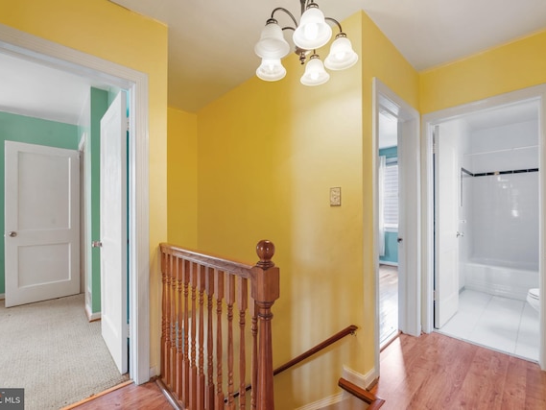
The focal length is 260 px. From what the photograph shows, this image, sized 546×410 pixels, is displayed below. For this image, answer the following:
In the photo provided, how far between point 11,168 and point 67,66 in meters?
2.47

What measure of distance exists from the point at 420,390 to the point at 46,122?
5174 mm

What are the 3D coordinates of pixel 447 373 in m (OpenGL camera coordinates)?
(1.23, -1.20, -1.86)

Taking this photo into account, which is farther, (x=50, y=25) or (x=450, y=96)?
(x=450, y=96)

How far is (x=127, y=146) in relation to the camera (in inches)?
69.4

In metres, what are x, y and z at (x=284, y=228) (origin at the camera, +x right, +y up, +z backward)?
(0.10, -0.20, -2.28)

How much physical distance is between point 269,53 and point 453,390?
2.31 m

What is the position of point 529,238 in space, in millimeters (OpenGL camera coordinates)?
(3649, -479, -3779)

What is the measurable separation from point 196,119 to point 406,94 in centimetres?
257

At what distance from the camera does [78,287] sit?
3.45 metres

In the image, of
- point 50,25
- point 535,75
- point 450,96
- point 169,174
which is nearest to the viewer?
point 50,25

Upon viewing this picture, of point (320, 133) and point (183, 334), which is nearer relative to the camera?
point (183, 334)

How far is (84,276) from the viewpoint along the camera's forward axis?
10.9 feet

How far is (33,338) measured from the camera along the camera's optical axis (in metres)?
2.23

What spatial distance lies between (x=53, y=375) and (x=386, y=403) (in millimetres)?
2237

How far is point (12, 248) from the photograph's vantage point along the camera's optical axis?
2.96 meters

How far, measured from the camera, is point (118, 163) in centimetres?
179

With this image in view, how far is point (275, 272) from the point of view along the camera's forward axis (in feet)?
3.29

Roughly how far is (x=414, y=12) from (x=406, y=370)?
247 cm

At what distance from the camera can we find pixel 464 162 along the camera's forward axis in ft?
13.2

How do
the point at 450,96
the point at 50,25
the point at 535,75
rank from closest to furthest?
the point at 50,25, the point at 535,75, the point at 450,96

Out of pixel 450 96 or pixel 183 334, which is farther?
pixel 450 96

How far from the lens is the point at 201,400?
132 centimetres
